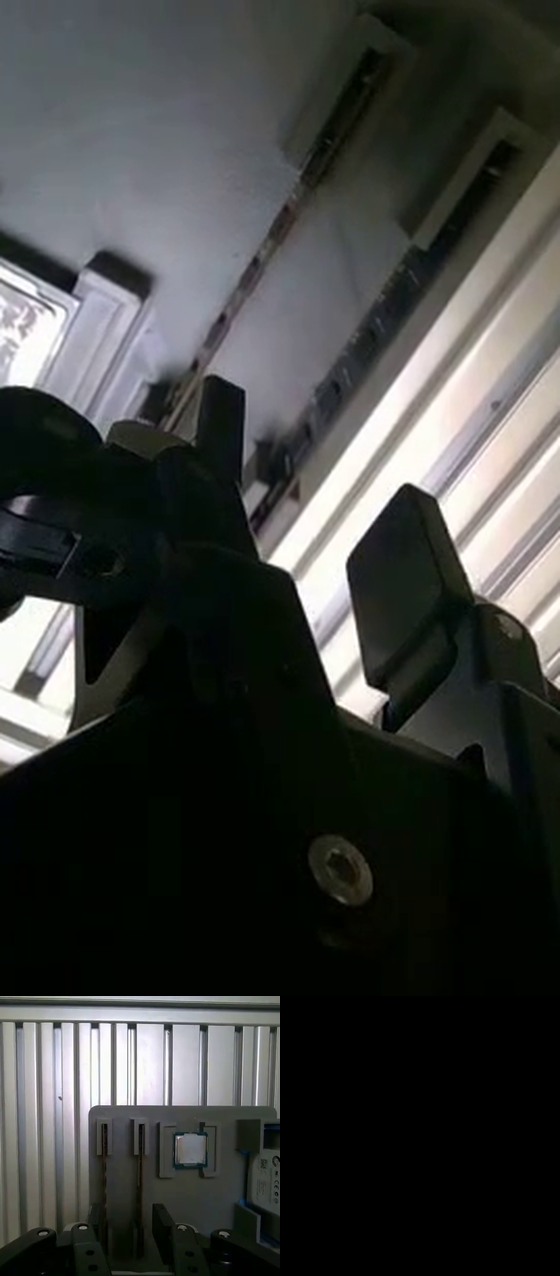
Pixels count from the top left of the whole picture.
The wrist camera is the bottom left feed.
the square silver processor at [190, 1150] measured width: 33 mm
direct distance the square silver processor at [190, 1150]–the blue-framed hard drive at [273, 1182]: 79 mm
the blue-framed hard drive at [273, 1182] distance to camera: 212 mm
